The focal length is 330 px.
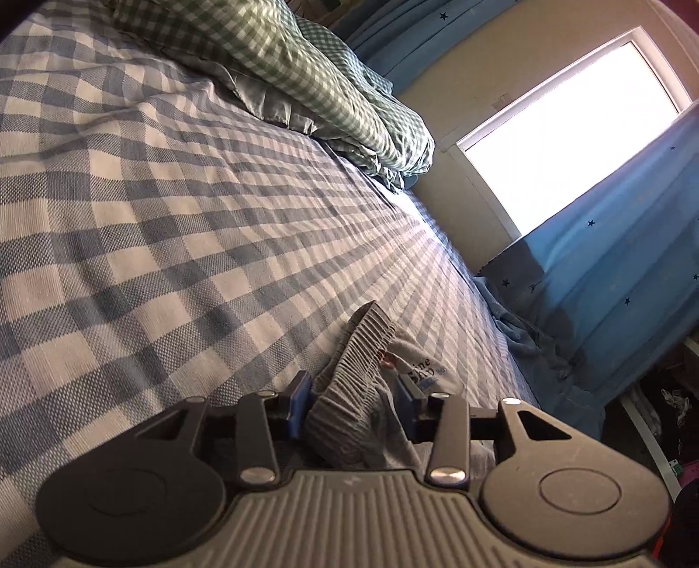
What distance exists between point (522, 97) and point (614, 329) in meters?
1.167

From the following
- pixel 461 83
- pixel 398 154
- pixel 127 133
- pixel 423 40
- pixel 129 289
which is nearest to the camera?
pixel 129 289

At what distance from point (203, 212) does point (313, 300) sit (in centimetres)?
9.6

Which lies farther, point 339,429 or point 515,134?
point 515,134

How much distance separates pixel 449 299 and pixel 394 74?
104.7 cm

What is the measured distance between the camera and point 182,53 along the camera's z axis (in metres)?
0.257

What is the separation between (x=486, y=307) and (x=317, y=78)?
95.5 centimetres

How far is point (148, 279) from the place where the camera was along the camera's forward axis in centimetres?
12.2

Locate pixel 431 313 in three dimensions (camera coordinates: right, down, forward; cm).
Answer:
(11.1, 1.5, 45.2)

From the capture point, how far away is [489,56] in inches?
40.23

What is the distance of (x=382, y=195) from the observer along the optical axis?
26.90 inches

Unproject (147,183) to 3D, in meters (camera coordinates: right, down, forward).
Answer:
(-0.117, -0.068, 0.148)

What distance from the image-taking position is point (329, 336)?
215 millimetres

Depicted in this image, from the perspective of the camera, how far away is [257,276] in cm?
18.7

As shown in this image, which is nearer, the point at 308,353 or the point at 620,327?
the point at 308,353

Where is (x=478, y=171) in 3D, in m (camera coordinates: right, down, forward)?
(0.525, -0.551, 1.218)

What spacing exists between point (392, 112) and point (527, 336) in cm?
88.4

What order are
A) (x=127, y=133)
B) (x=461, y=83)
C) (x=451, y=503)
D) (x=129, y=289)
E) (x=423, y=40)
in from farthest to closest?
(x=461, y=83), (x=423, y=40), (x=127, y=133), (x=129, y=289), (x=451, y=503)

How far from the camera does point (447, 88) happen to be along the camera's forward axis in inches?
44.52

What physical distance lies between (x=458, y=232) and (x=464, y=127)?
0.463m

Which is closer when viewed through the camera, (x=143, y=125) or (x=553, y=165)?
(x=143, y=125)

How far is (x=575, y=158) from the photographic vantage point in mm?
1111

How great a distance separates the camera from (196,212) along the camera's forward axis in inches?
6.85
